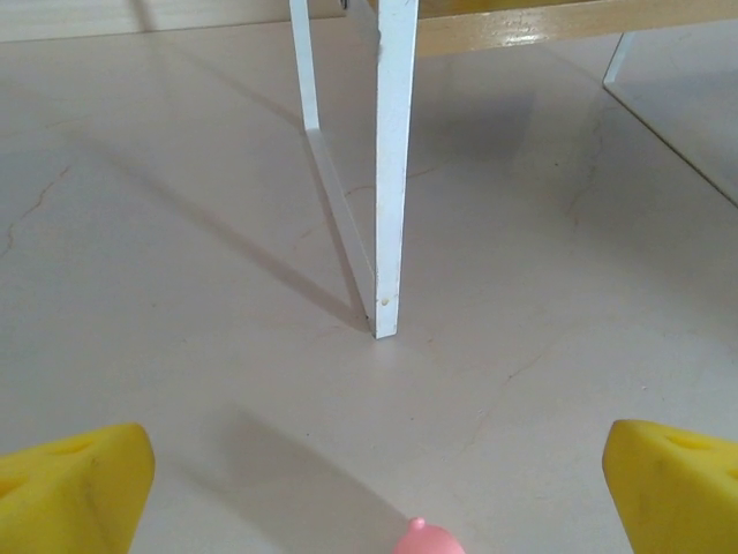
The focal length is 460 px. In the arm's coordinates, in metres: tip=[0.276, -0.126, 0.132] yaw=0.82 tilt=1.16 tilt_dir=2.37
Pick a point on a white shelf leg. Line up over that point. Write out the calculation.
White shelf leg: at (396, 176)
Where the gripper would land: (364, 553)
Gap right in the image ~ 0.008 m
Gap up in the image ~ 0.099 m
Image right, in the arm's axes = (cos(yaw), sin(yaw)) = (cos(0.82), sin(0.82)) = (0.682, 0.731)
Image up, in the arm's axes = (-sin(yaw), cos(yaw)) = (-0.731, 0.682)
Move = gap right * image right + gap up * image up = 0.008 * (0.682, 0.731) + 0.099 * (-0.731, 0.682) = (-0.067, 0.073) m
New position = tip + move = (0.276, -0.126) + (-0.067, 0.073) = (0.209, -0.053) m
Length of the move = sqrt((-0.067)**2 + 0.073**2) = 0.099 m
Lined up before the move (within 0.02 m)? 0.099 >= 0.02, so no
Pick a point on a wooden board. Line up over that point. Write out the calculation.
Wooden board: at (452, 25)
Where the gripper would land: (364, 553)
Gap right in the image ~ 0.022 m
Gap up in the image ~ 0.108 m
Image right, in the arm's axes = (cos(yaw), sin(yaw)) = (cos(0.82), sin(0.82)) = (0.682, 0.731)
Image up, in the arm's axes = (-sin(yaw), cos(yaw)) = (-0.731, 0.682)
Move = gap right * image right + gap up * image up = 0.022 * (0.682, 0.731) + 0.108 * (-0.731, 0.682) = (-0.064, 0.090) m
New position = tip + move = (0.276, -0.126) + (-0.064, 0.090) = (0.212, -0.036) m
Length of the move = sqrt((-0.064)**2 + 0.090**2) = 0.110 m
Lined up before the move (within 0.02 m)? 0.110 >= 0.02, so no
